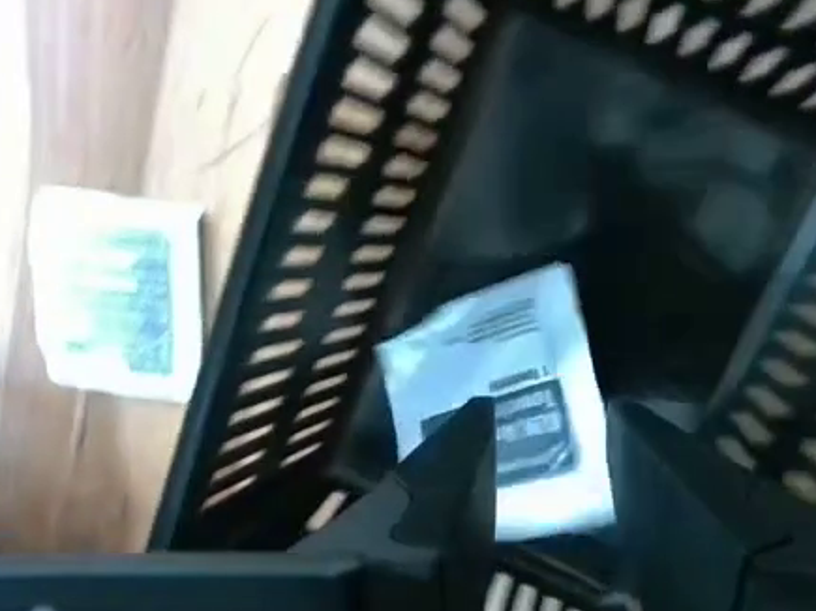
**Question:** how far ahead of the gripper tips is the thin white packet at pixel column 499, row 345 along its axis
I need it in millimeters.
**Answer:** The thin white packet at pixel column 499, row 345 is 45 millimeters ahead.

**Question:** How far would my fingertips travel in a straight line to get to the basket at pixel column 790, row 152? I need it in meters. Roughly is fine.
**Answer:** I estimate 0.08 meters.

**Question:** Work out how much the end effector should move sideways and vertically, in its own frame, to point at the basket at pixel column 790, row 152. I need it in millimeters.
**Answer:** In the gripper's frame, pointing the fingers straight at the basket at pixel column 790, row 152 calls for a shift of 55 millimeters to the right and 46 millimeters up.

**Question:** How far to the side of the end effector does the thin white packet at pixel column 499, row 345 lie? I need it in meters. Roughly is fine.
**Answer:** Roughly 0.01 meters to the left for the thin white packet at pixel column 499, row 345.

